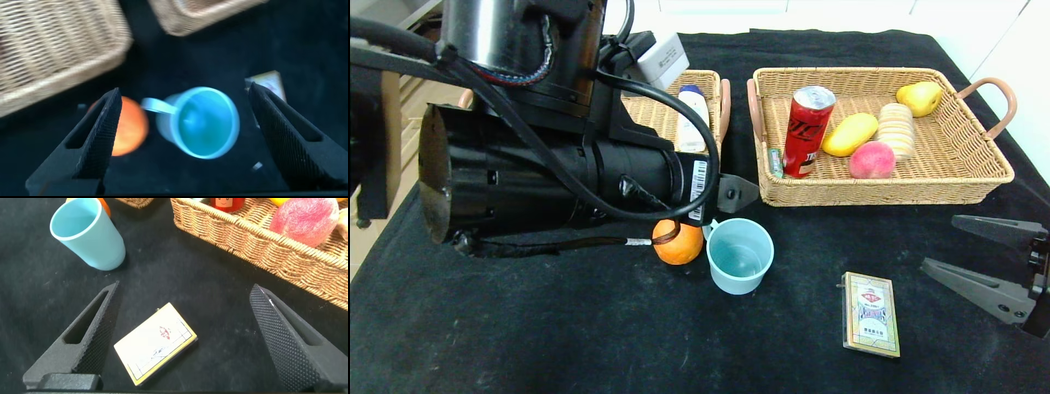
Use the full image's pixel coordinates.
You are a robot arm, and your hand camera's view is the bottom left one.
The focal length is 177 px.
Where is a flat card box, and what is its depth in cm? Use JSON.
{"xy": [156, 342], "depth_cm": 23.0}
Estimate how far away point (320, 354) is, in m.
0.07
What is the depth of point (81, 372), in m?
0.07
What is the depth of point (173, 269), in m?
0.29
